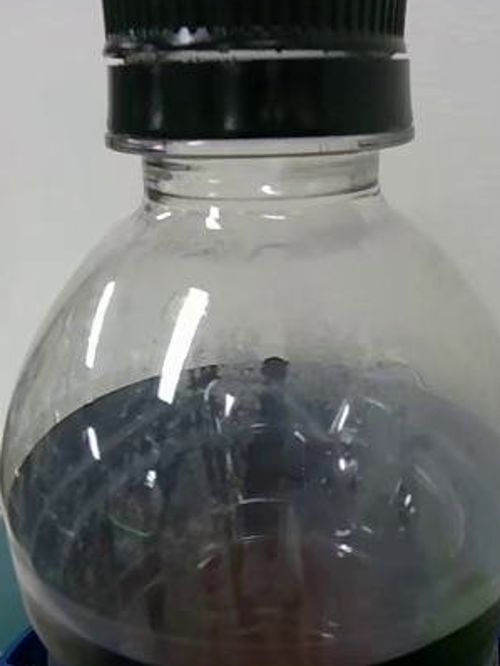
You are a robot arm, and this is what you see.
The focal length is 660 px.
How far is the point at (72, 248) from where the picture was taken?
About 44.2 cm
How far is the point at (459, 61) from where the picture was taken?
About 21.5 cm
How far is the point at (472, 116) from where the picture was taken?
About 21.7 cm
